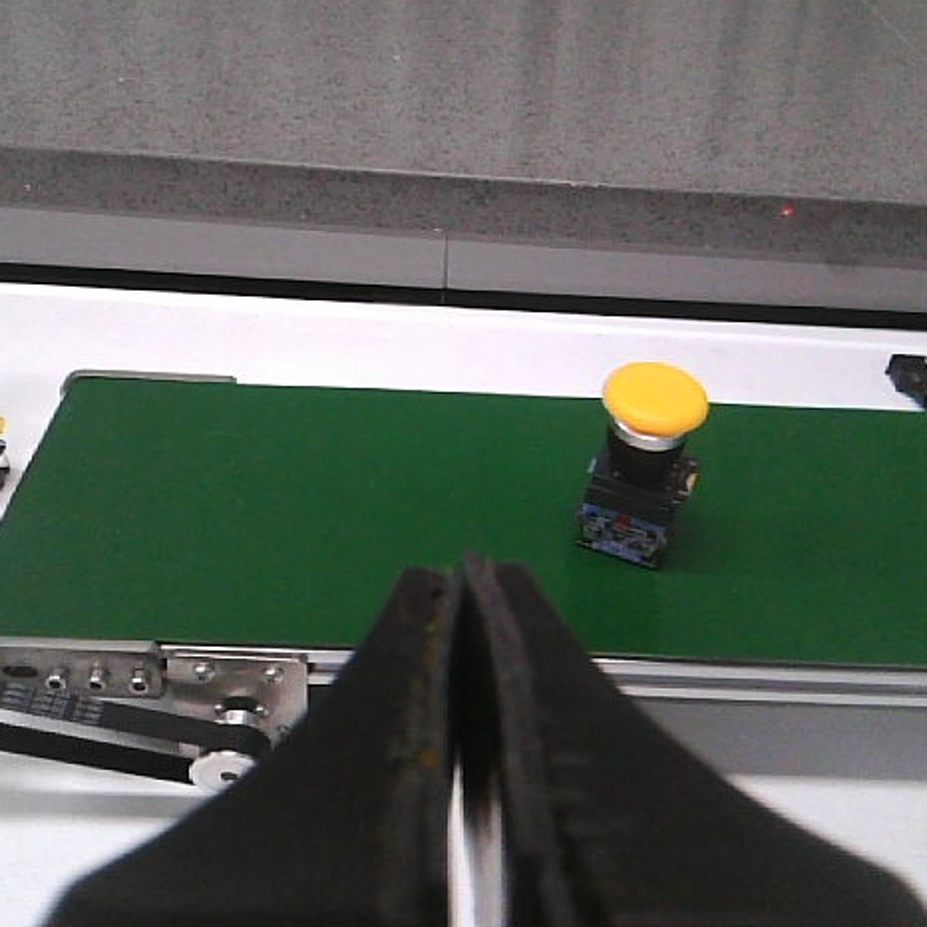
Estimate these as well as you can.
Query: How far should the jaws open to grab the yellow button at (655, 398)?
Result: A grasp on the yellow button at (655, 398) requires a jaw opening of about 3.6 centimeters.
